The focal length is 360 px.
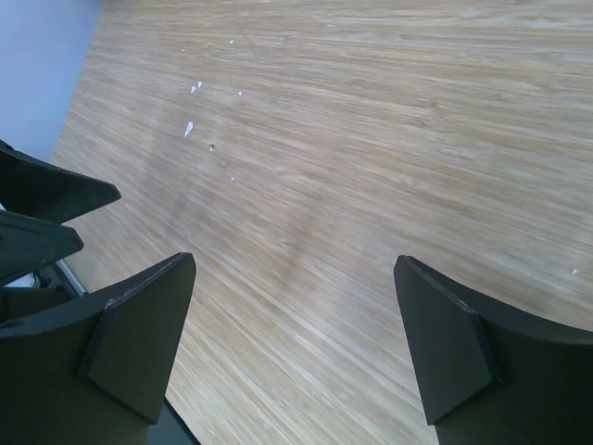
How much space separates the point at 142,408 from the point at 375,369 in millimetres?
135

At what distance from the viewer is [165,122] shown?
382 millimetres

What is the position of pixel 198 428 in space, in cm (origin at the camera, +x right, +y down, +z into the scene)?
(-7.7, 16.0, 27.9)

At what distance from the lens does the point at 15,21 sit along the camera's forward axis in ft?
1.813

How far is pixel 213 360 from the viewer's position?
0.281 metres

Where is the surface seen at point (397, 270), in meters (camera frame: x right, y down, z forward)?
(0.041, 0.020, 0.150)

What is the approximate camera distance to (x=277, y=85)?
0.288 metres

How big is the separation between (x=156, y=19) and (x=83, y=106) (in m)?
0.188

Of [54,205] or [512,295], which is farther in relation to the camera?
[54,205]

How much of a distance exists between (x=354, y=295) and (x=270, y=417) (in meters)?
0.104

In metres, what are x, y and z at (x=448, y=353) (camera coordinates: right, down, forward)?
(0.041, 0.036, 0.098)

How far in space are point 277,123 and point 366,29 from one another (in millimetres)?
91

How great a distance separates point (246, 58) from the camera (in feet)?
1.042

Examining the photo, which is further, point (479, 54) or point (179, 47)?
point (179, 47)

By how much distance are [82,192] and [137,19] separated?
12.16 inches

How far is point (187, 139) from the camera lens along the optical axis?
1.153 feet

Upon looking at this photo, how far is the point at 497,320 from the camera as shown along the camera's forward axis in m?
0.081

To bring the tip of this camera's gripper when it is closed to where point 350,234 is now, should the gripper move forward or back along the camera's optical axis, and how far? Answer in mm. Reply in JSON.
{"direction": "forward", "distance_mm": 77}

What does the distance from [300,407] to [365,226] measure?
0.397 ft

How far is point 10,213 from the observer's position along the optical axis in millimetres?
183

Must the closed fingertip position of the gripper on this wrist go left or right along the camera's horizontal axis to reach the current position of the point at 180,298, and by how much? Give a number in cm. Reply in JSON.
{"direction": "left", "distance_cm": 4.2}

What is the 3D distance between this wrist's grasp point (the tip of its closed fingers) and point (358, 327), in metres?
0.086

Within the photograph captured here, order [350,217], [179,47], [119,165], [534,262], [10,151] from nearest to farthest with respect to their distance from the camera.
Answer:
[534,262] < [350,217] < [10,151] < [179,47] < [119,165]

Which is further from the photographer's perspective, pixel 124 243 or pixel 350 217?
pixel 124 243

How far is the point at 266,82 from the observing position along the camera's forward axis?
29.7 centimetres

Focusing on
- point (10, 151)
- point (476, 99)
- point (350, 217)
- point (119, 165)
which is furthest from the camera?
point (119, 165)

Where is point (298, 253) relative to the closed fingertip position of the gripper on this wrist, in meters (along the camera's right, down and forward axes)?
(0.003, 0.004, 0.099)
